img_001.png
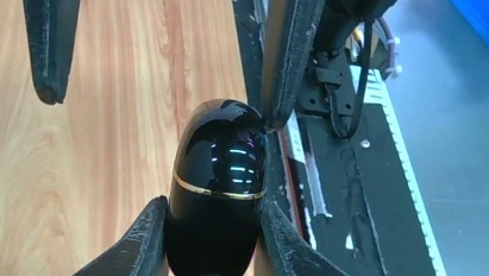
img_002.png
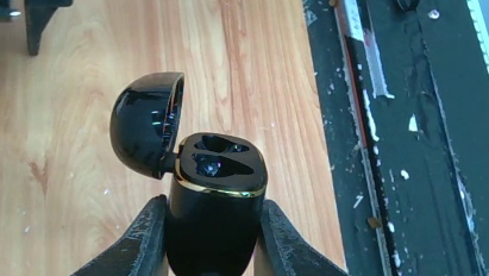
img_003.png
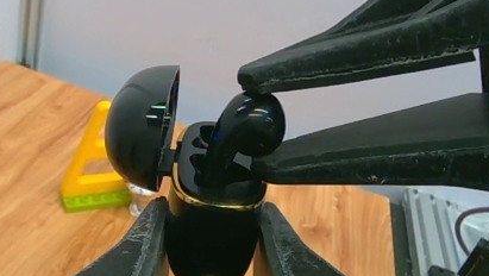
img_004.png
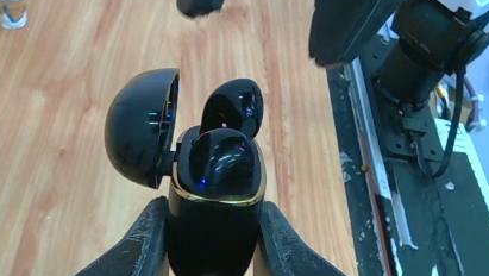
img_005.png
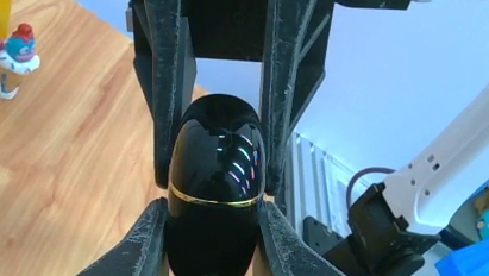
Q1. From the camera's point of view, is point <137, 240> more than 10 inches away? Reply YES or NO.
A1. NO

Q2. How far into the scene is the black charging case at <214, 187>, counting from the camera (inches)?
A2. 4.4 inches

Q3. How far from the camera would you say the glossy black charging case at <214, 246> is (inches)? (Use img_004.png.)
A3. 4.5 inches

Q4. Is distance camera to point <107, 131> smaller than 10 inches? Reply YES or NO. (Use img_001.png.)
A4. NO

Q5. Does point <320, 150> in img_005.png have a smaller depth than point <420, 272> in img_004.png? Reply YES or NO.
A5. NO

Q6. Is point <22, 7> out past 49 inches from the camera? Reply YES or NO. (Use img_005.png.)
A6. NO

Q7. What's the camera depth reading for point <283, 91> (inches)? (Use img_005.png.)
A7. 5.8 inches

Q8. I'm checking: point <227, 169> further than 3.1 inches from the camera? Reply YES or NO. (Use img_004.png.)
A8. YES

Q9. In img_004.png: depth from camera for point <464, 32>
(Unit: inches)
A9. 19.2 inches

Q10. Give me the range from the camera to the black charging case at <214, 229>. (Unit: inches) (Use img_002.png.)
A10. 4.4 inches

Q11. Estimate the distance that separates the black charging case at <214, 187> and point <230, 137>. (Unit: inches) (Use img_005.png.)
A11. 0.5 inches

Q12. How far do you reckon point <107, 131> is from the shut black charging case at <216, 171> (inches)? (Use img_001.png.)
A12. 12.1 inches

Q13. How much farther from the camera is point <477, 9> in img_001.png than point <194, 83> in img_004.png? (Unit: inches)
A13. 5.5 inches

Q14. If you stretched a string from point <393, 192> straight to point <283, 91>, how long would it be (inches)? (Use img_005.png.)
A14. 16.7 inches

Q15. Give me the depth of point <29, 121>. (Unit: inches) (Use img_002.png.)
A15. 13.4 inches

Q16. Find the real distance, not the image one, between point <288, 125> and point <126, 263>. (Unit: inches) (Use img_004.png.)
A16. 17.4 inches

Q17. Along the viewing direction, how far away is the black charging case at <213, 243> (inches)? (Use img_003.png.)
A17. 4.3 inches

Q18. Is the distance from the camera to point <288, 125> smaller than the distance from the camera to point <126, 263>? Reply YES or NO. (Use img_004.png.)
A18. NO

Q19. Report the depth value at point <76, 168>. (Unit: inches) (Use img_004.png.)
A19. 16.8 inches

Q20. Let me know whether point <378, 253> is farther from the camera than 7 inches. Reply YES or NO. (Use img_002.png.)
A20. YES

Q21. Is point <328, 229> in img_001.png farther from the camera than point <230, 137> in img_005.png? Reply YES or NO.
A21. YES

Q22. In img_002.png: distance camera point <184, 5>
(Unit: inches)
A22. 15.8 inches

